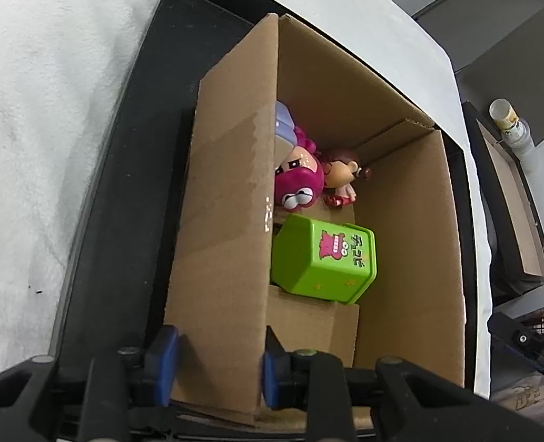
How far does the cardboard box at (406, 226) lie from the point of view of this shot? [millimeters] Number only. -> 266
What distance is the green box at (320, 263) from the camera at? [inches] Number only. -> 8.7
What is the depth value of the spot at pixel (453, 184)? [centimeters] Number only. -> 47.5
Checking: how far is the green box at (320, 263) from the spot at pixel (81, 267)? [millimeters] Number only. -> 129
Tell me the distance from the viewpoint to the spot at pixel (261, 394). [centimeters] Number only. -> 11.4
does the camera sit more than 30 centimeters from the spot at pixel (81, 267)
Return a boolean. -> false
